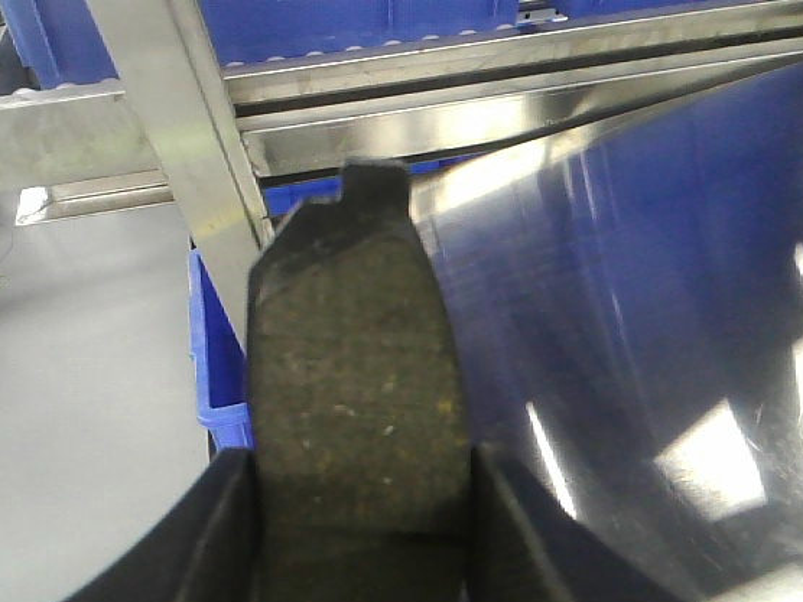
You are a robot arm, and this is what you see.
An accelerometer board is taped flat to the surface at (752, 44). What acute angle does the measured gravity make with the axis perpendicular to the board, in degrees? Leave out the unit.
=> 13
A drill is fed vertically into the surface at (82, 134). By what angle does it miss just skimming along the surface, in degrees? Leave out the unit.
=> 3
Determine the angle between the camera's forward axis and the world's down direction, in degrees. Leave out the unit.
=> 50
